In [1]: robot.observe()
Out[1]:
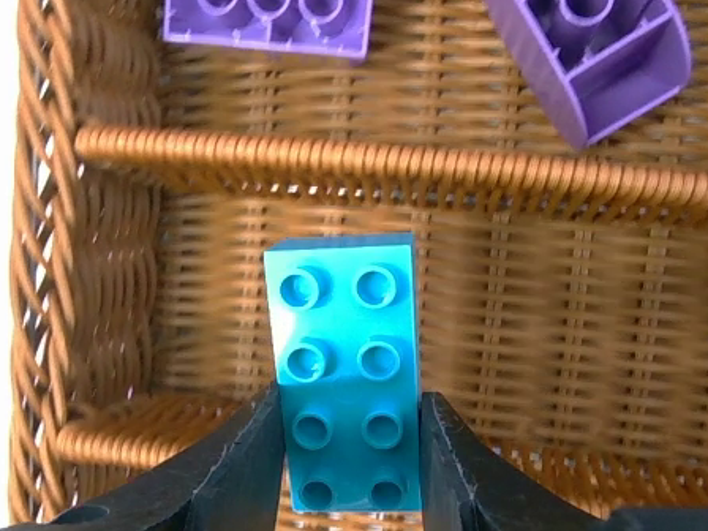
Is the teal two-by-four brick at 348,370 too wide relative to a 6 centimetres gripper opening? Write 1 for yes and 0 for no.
0
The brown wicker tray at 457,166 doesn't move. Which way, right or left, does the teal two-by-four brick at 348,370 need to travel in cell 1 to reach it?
right
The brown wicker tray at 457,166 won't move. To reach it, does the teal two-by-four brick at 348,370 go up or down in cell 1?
up
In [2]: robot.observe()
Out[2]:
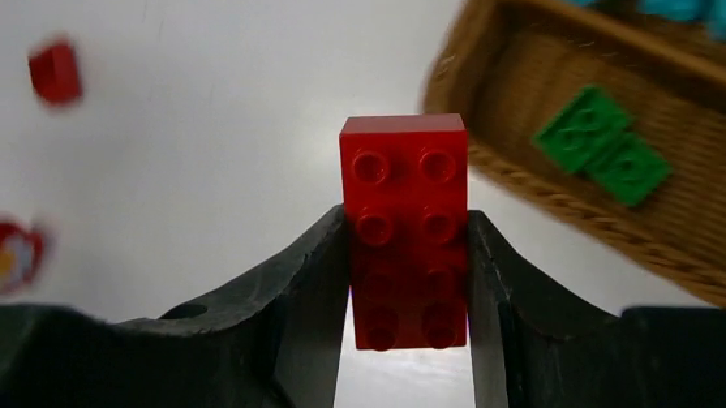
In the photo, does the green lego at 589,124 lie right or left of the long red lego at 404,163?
right
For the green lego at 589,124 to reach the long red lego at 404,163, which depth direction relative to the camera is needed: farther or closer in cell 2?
closer
